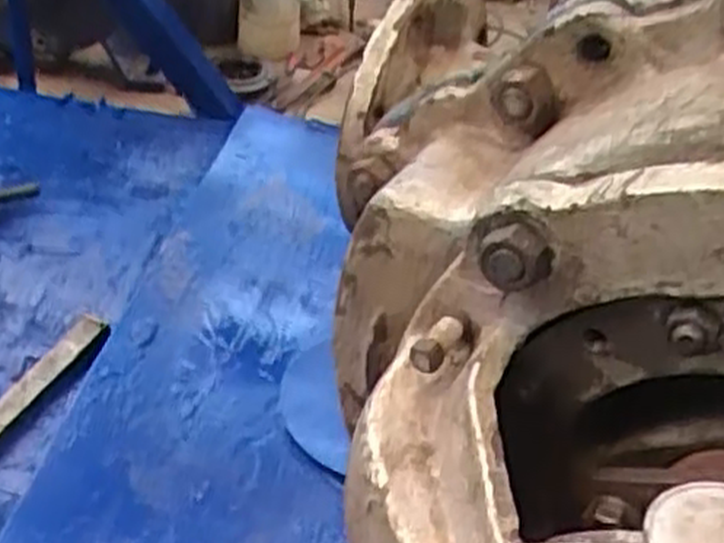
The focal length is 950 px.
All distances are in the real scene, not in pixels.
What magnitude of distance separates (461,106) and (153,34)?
2.425 ft

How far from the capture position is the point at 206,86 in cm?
108.7

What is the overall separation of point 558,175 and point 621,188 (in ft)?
0.103

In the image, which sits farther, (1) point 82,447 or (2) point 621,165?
(1) point 82,447

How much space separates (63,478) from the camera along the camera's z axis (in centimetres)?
70.1

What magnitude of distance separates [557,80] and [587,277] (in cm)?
12.2

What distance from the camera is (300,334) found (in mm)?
827

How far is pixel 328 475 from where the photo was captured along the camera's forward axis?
0.716 m

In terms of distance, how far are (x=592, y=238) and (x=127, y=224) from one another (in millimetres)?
654

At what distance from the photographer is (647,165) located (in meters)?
0.364

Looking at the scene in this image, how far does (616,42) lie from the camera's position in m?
0.424

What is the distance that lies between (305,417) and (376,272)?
1.001 ft

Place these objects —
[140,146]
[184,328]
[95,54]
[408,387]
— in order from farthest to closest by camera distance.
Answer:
1. [95,54]
2. [140,146]
3. [184,328]
4. [408,387]

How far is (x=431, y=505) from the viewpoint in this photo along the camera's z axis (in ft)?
1.236

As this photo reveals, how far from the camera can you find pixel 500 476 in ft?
1.174

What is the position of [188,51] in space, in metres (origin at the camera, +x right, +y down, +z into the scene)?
(-0.201, -0.255, 1.093)

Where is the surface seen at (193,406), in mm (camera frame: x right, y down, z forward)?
(-134, 107, 748)

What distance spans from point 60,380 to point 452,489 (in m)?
0.481

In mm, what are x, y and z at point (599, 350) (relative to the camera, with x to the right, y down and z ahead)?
(98, 33, 400)

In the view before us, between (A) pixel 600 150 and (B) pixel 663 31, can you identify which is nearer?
(A) pixel 600 150

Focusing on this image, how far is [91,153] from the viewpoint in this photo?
3.431 ft

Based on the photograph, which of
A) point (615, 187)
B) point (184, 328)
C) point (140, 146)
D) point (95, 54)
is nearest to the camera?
point (615, 187)

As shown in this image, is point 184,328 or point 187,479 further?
point 184,328
